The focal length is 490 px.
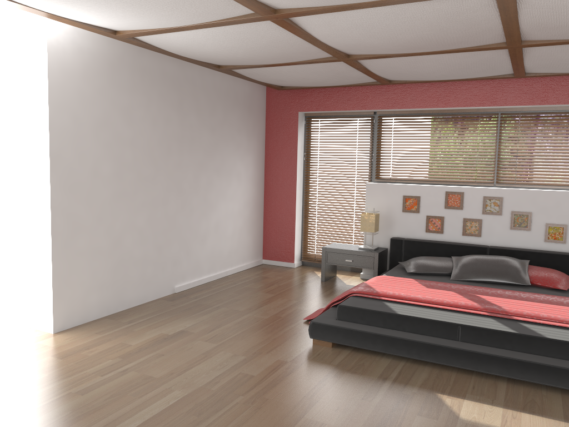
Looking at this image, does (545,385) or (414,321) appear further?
(414,321)

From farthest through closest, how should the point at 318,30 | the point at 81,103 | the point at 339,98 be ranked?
the point at 339,98, the point at 81,103, the point at 318,30

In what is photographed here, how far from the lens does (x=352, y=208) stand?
256 inches

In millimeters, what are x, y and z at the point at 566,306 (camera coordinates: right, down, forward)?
(2238, 739, 3911)

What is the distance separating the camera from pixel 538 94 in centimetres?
526

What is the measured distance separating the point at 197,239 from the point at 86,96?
2.07 m

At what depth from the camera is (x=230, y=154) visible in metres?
6.06

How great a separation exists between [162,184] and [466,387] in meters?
3.33

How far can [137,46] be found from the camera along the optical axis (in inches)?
180

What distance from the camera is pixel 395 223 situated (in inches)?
235

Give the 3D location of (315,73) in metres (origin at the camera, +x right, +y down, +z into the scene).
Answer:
(0.32, -1.44, 5.06)

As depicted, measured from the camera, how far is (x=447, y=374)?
3.37 m

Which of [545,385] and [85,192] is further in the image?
[85,192]

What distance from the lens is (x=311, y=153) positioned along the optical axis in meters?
6.68

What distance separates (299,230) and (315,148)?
114 centimetres

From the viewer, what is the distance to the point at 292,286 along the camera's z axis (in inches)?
224

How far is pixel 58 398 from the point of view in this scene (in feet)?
9.48

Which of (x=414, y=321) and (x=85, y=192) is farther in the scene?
(x=85, y=192)

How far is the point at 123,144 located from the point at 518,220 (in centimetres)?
416

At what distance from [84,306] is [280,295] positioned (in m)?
1.99

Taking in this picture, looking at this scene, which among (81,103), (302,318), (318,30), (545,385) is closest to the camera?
(545,385)

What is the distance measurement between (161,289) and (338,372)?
241cm

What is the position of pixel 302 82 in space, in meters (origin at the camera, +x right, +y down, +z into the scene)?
(0.20, -1.46, 5.52)
